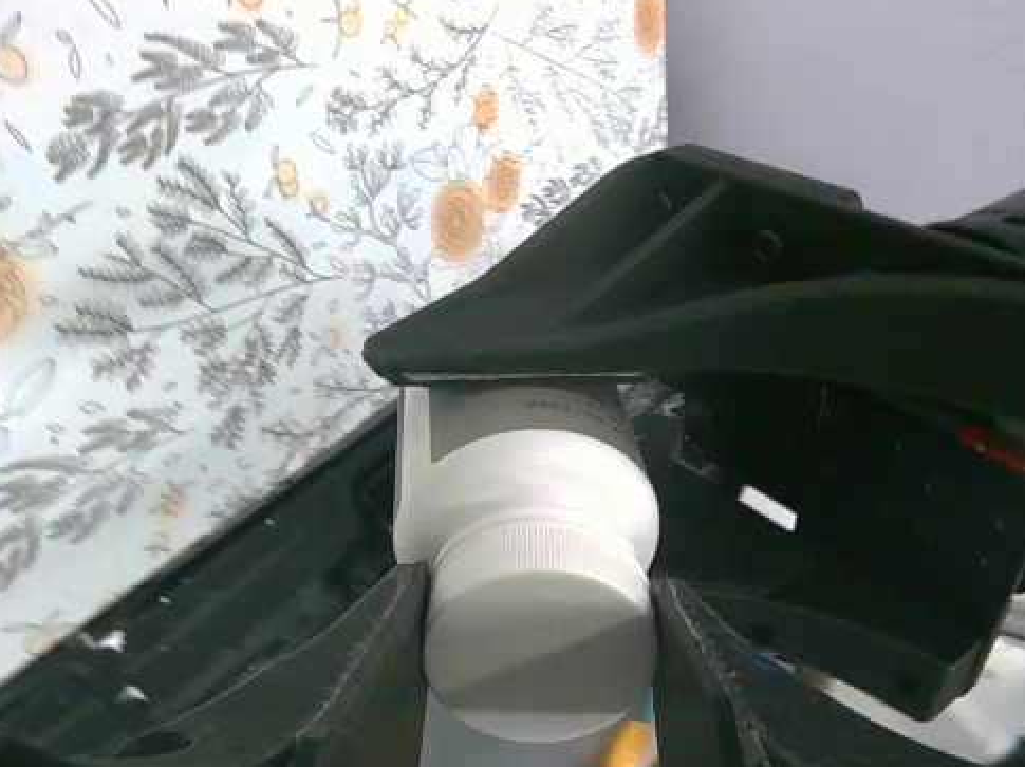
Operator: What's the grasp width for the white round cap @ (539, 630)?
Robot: 1.4 in
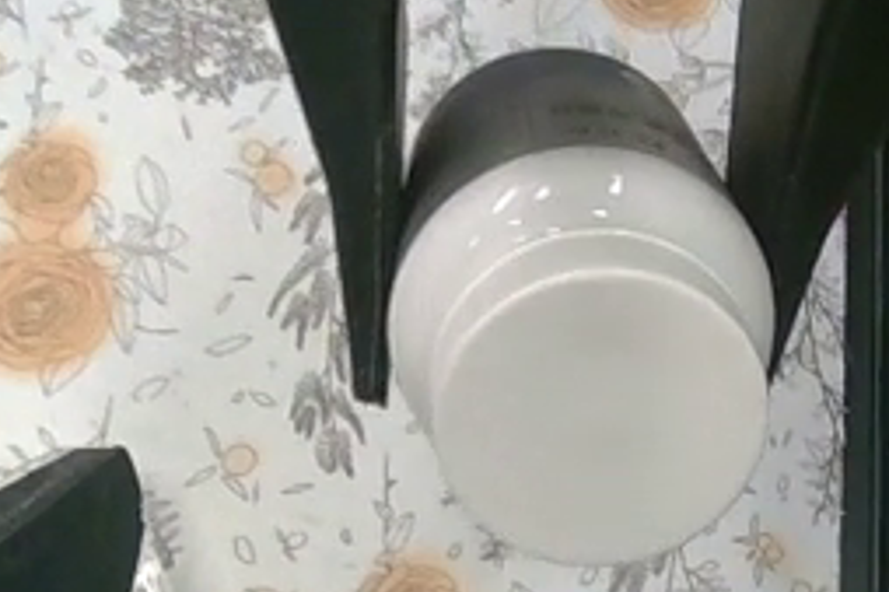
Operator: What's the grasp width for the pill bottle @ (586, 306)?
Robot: 1.9 in
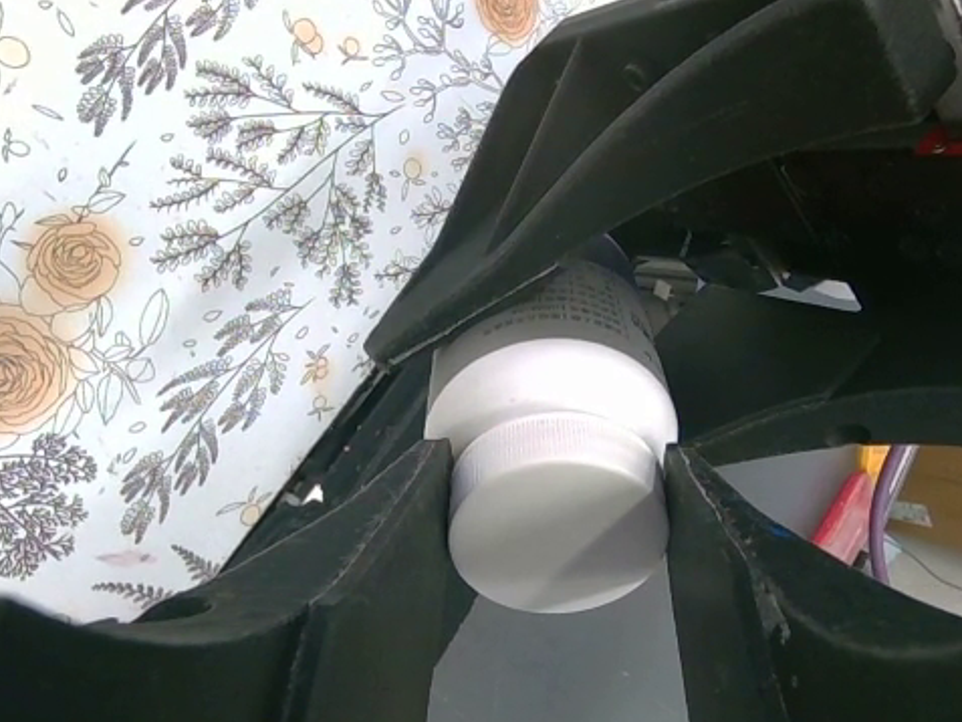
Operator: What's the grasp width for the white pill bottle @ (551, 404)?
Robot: 1.6 in
